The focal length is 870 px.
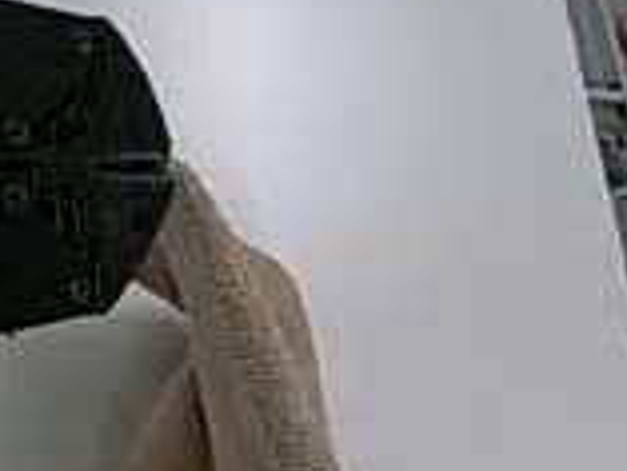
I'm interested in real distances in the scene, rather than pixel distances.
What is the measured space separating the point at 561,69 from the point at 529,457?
0.258m

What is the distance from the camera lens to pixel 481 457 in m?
0.441

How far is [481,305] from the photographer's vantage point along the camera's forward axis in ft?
1.526

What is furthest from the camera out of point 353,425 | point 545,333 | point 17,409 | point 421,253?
point 545,333

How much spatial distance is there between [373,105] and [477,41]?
109mm

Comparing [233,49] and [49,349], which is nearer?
[49,349]

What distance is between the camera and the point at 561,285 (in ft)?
1.688

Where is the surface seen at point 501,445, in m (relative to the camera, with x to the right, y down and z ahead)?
(0.099, 0.109, 0.451)

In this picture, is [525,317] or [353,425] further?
[525,317]

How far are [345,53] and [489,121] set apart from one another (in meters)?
0.111

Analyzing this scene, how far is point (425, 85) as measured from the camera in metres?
0.473

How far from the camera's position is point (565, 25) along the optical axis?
0.581 metres

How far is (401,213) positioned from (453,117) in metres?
0.078

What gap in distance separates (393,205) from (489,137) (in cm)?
9.7

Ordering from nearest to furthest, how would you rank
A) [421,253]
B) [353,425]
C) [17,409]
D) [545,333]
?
[17,409] < [353,425] < [421,253] < [545,333]

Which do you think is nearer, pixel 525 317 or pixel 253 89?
pixel 253 89

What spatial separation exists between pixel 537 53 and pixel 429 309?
212 mm

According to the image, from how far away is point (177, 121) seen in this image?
369 mm

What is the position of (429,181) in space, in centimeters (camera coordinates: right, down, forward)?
(6.3, -2.9, 46.0)

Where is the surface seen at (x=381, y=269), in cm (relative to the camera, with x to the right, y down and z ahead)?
(3.4, 1.6, 42.4)

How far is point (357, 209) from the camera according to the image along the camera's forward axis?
16.63 inches

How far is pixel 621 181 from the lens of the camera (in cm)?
160.8

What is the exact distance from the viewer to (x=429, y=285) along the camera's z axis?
44.3 cm
